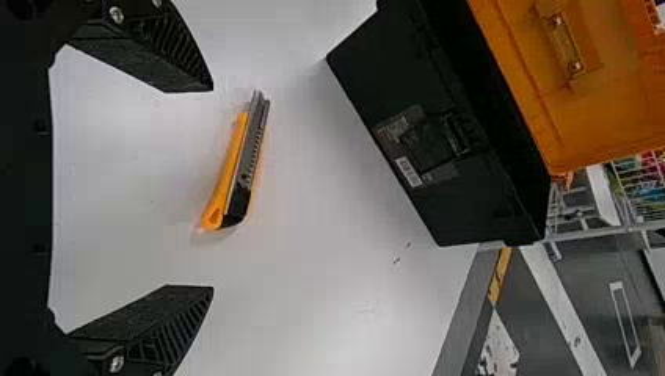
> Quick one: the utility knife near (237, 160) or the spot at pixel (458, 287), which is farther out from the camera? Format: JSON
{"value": "spot at pixel (458, 287)"}
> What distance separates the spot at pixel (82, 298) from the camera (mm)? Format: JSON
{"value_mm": 217}
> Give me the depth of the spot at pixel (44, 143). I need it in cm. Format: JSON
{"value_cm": 9.4}
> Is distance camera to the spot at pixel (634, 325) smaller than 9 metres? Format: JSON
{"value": true}
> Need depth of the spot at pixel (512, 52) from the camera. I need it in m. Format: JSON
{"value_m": 0.525}
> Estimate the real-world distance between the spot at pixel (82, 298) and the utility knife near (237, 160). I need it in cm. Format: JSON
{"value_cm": 15.0}
